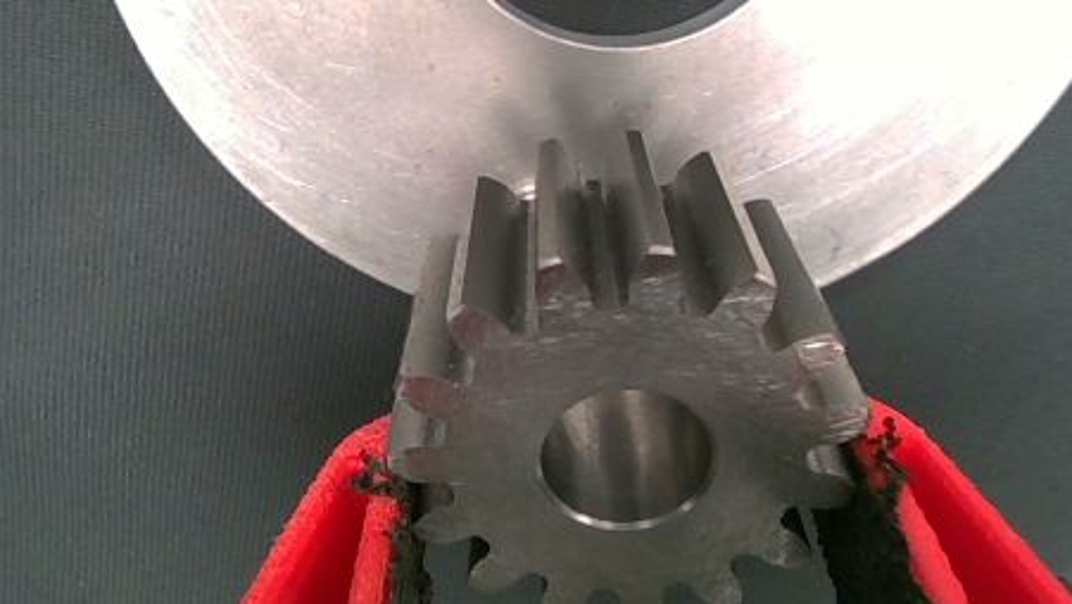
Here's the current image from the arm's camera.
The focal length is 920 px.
What's the grasp width for the smaller gear at [623, 284]?
It's about 0.039m across.
the depth at the smaller gear at [623, 284]?
Roughly 0.074m.
